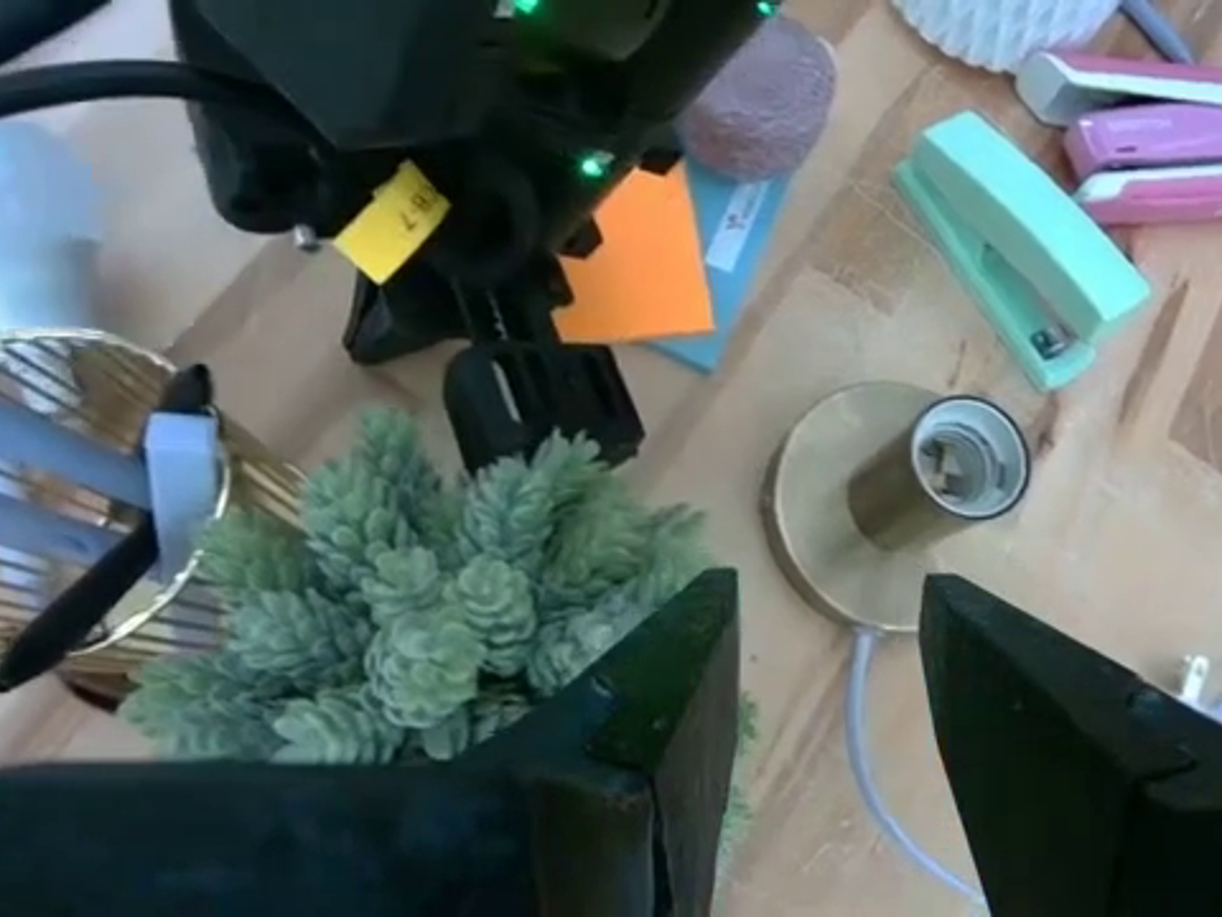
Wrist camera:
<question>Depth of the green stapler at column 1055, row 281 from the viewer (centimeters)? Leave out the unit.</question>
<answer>32</answer>
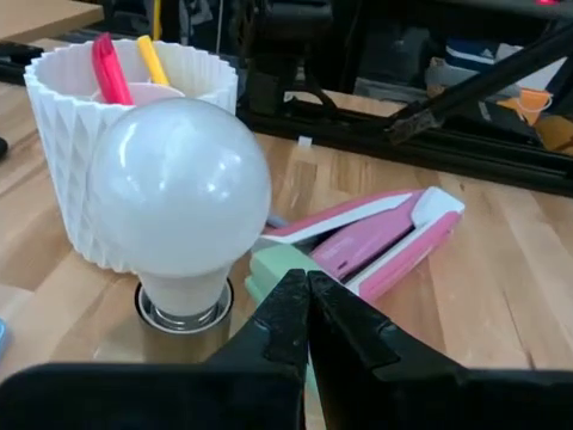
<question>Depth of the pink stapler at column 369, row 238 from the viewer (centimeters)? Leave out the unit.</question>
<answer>28</answer>
